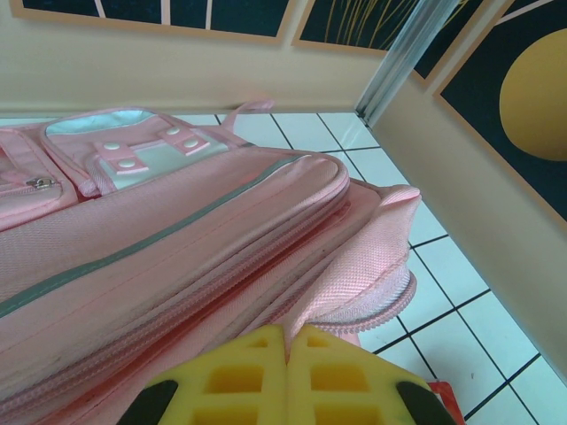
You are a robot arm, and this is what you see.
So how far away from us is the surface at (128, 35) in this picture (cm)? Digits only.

42.0

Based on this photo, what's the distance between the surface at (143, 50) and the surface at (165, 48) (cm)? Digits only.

2.8

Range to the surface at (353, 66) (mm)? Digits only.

645

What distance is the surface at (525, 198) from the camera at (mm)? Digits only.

538

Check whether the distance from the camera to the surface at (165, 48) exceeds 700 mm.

No

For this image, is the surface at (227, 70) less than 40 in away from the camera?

Yes

